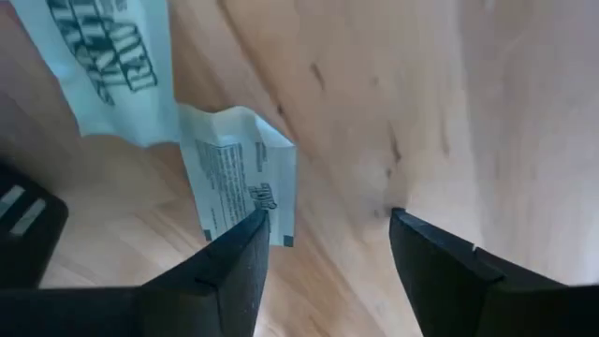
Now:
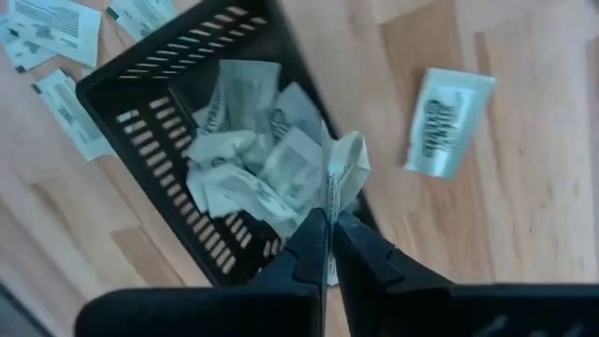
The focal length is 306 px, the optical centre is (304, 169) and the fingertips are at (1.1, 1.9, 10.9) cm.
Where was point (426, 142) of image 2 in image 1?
[89, 70]
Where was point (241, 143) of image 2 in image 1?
out of view
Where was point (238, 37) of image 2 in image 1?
out of view
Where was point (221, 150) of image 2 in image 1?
out of view
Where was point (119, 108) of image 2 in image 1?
out of view
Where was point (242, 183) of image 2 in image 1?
out of view
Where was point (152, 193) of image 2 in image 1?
out of view
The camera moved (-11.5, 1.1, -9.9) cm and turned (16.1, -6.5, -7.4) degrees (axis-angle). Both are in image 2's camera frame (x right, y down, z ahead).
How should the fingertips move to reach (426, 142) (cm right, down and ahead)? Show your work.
In image 1: (89, 70)
Lens distortion: small
With the camera's turn undone = (89, 70) rotated by (-16.1, 6.5, 7.4) degrees = (155, 141)
Parallax in x = 155 - 426 = -271 px
Pixels from centre = 155 - 304 = -149 px
Depth = (focal length · move right - pixels from centre · move ahead) / parallax = (306 · (-11.5) - (-149) · (-9.9)) / (-271) = (-3519 - 1475.1) / (-271) = -4994.1 / (-271) = 18.4 cm
Right of the camera = (x - centre x) · depth / focal length = (426 - 304) · 18.4 / 306 = 7.3 cm
Down from the camera = (y - centre y) · depth / focal length = (142 - 169) · 18.4 / 306 = -1.6 cm
From the fingertips = (right, down, depth) - fingertips = (7.3, -1.6, 18.4) - (1.1, 1.9, 10.9) = (6.2, -3.5, 7.5) cm
Would the fingertips close on that exact spot? no
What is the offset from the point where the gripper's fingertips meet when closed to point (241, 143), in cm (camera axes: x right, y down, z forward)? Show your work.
In image 1: out of view, so can't triangulate
Depth by eye ≈ 18.4 cm
Right of the camera = (x - centre x) · depth / focal length = (241 - 304) · 18.4 / 306 = -3.8 cm
Down from the camera = (y - centre y) · depth / focal length = (143 - 169) · 18.4 / 306 = -1.6 cm
From the fingertips = (right, down, depth) - fingertips = (-3.8, -1.6, 18.4) - (1.1, 1.9, 10.9) = (-4.9, -3.5, 7.5) cm
Would the fingertips close on that exact spot? no
